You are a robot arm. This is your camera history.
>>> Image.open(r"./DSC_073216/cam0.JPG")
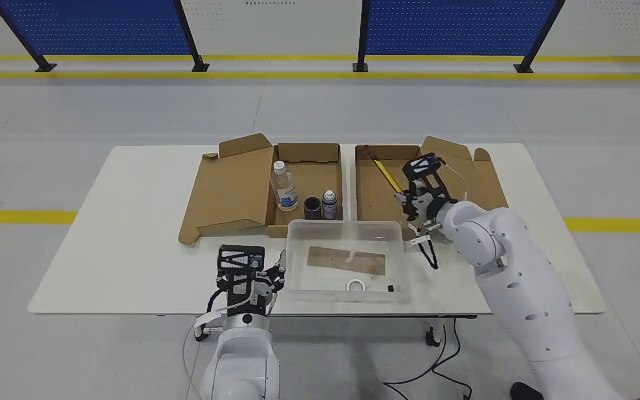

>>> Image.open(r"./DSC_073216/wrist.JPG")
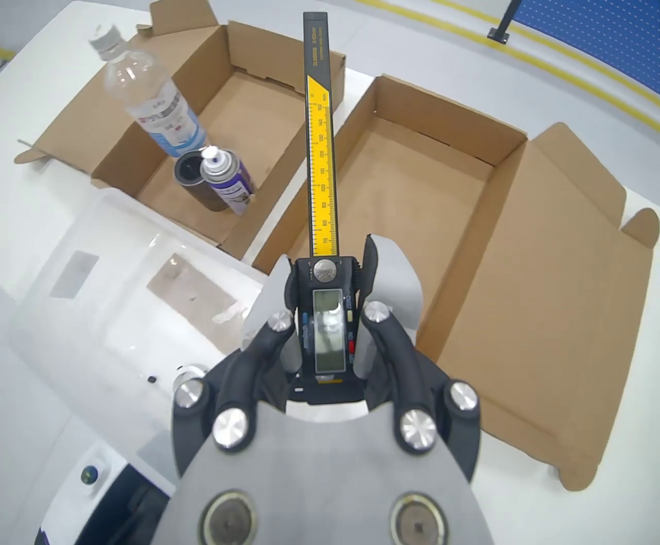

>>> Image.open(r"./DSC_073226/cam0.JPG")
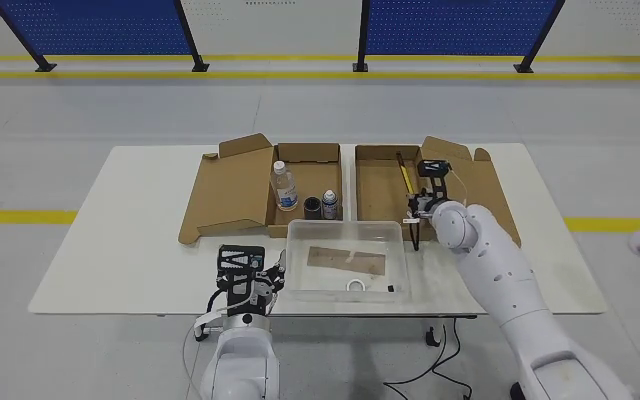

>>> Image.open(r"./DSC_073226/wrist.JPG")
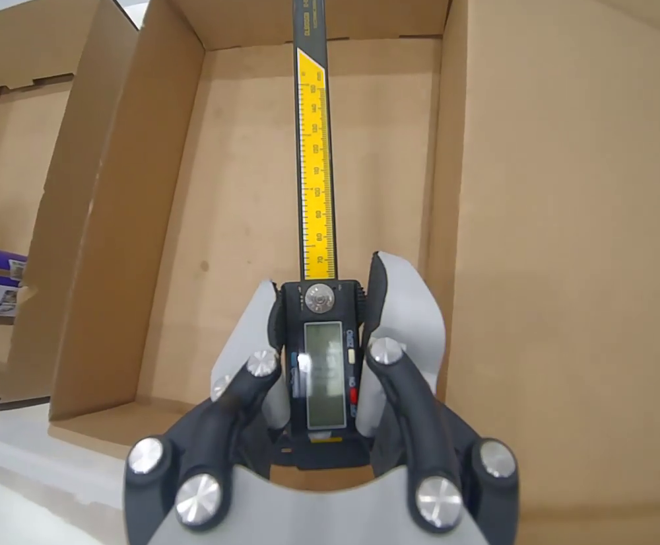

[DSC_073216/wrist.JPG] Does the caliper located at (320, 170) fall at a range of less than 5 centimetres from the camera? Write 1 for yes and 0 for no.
0
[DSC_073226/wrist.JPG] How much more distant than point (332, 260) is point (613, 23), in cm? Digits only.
6.2
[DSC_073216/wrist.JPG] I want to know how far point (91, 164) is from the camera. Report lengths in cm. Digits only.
30.6
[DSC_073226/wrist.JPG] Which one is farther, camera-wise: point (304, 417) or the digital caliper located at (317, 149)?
digital caliper located at (317, 149)
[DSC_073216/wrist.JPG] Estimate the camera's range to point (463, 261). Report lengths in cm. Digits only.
30.2
